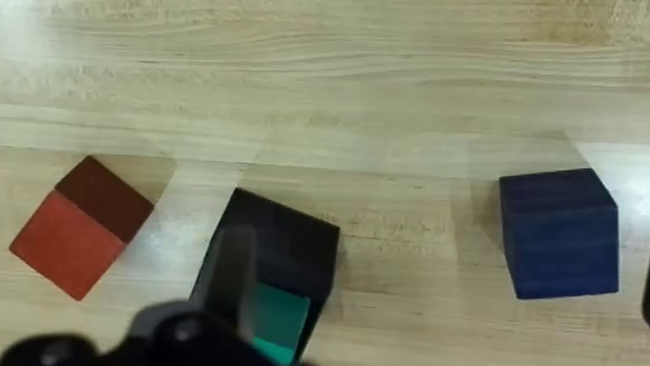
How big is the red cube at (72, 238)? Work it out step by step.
Actual size ≈ 6.8 cm
Endpoints: (44, 276), (119, 178)
Size in the image = sqrt((119 - 44)^2 + (276 - 178)^2) = 123 px
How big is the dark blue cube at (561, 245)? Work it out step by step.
Actual size ≈ 6.6 cm
Endpoints: (555, 172), (566, 295)
Size in the image = sqrt((566 - 555)^2 + (295 - 172)^2) = 123 px
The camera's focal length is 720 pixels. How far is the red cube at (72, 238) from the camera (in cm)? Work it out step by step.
Depth = focal length * actual size / size in the image = 720 * 6.8 / 123 = 39.8 cm
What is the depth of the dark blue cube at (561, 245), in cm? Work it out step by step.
Depth = focal length * actual size / size in the image = 720 * 6.6 / 123 = 38.6 cm
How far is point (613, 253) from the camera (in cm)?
35.6
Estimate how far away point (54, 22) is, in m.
0.40
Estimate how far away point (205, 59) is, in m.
0.39
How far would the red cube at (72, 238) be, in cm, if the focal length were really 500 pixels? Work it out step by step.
Depth = focal length * actual size / size in the image = 500 * 6.8 / 123 = 27.6 cm
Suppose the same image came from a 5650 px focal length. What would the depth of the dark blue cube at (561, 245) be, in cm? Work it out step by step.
Depth = focal length * actual size / size in the image = 5650 * 6.6 / 123 = 303.2 cm
